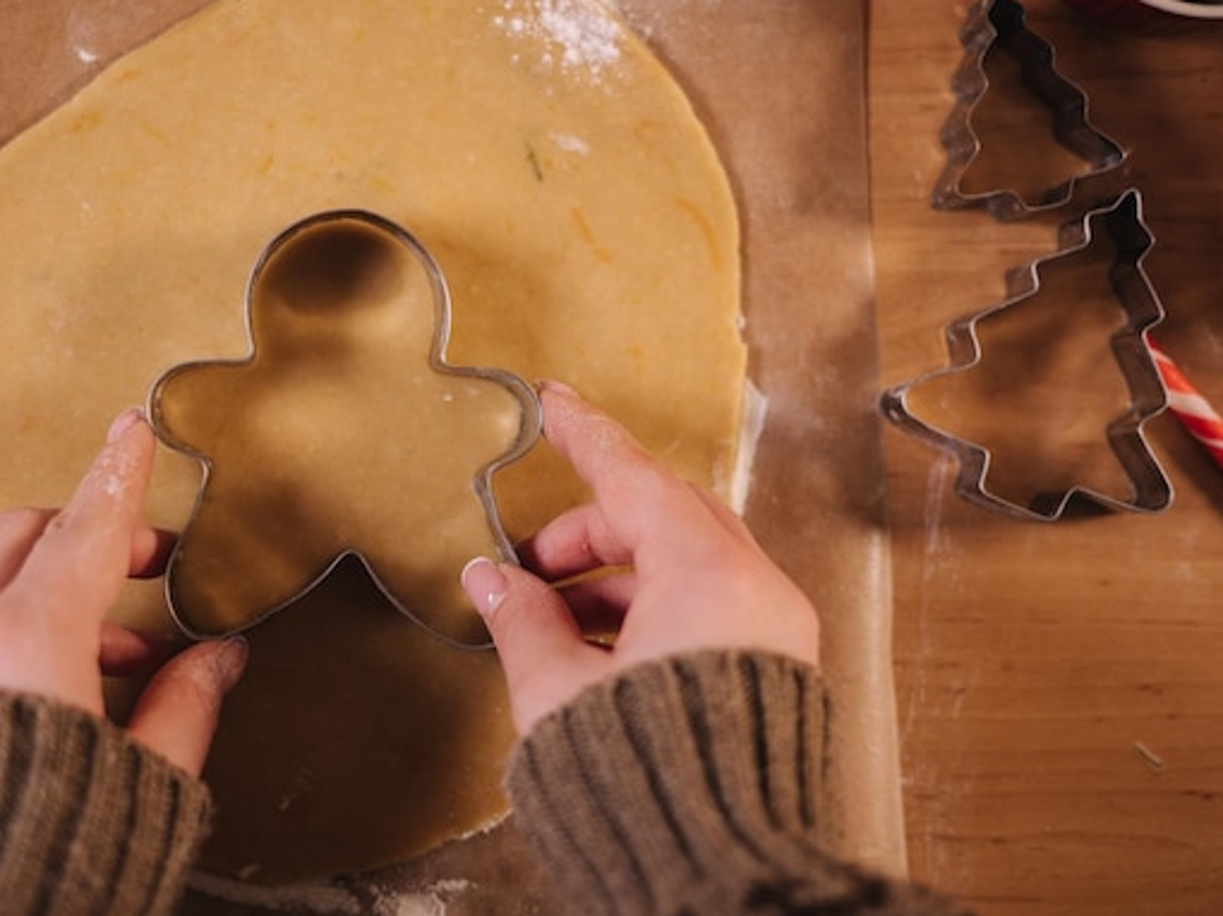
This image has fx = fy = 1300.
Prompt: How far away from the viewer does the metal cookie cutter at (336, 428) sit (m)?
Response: 0.345 meters

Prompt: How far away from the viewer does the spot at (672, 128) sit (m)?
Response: 0.369 meters

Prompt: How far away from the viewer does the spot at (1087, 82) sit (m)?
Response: 0.384 meters

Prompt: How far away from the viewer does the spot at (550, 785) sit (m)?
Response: 0.259 meters

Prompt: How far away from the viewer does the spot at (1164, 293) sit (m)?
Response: 0.379 meters

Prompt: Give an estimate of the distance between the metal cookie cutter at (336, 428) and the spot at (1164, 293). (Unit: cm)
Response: 24.3 centimeters

